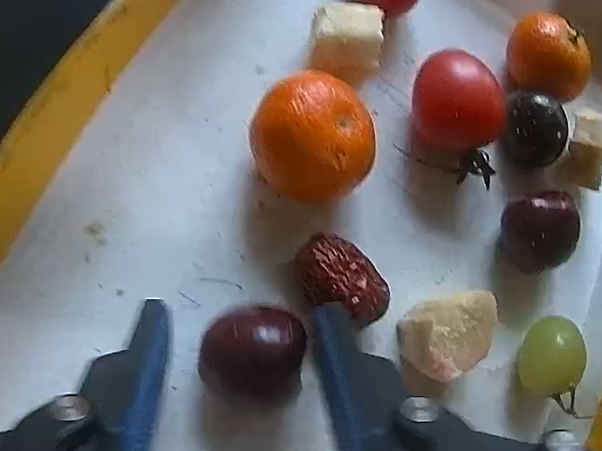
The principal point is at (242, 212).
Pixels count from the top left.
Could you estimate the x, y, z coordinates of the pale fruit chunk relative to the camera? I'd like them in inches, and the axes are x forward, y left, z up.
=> [5.0, -2.3, -1.5]
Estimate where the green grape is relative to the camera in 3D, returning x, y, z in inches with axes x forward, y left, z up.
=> [5.0, -3.8, -1.9]
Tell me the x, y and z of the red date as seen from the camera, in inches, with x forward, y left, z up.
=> [5.1, -1.1, -0.8]
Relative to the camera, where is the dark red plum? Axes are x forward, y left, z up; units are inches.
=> [4.6, -0.1, -1.4]
